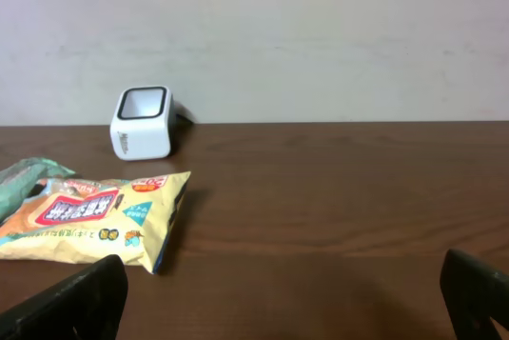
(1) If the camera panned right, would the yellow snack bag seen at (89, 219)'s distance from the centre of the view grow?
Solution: yes
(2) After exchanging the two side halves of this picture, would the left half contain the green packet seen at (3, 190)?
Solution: no
